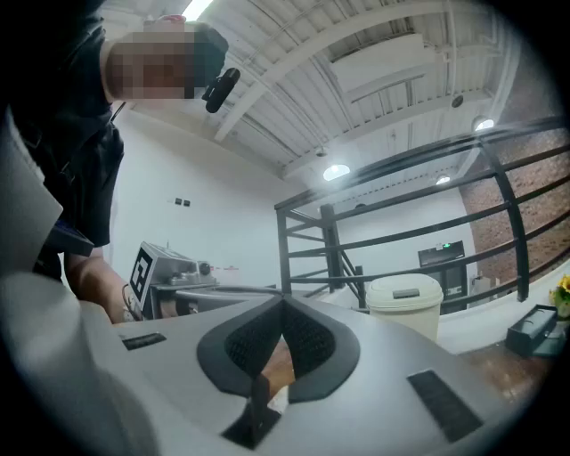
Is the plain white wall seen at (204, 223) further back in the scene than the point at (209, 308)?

Yes

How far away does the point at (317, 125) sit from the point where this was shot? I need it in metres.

Approximately 2.605 metres.

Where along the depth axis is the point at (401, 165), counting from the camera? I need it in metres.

0.569 metres or so.

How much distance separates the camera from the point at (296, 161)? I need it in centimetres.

Looks like 363.4 centimetres.

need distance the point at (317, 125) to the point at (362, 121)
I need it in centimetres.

The distance is about 109.7 centimetres.

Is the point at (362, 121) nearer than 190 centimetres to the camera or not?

No

